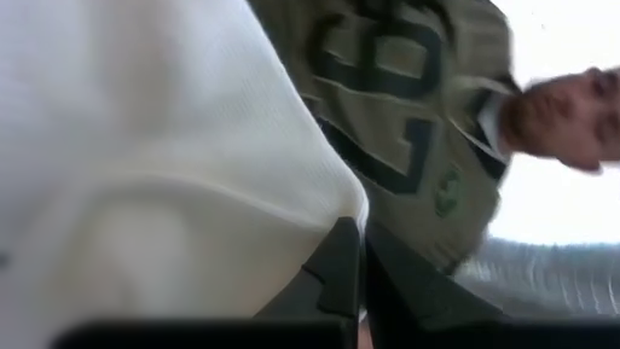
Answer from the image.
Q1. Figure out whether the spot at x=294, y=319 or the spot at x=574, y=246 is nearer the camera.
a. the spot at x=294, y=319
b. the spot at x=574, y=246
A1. a

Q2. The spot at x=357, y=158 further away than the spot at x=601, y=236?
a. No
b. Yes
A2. a

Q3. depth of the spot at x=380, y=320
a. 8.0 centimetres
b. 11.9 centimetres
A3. a

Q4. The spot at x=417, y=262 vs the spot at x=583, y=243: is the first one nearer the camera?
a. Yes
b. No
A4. a

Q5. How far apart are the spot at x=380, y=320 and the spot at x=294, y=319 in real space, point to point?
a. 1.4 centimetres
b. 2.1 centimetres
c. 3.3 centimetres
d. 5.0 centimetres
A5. d

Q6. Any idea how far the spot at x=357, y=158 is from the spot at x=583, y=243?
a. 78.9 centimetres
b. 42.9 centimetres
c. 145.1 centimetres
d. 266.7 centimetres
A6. c

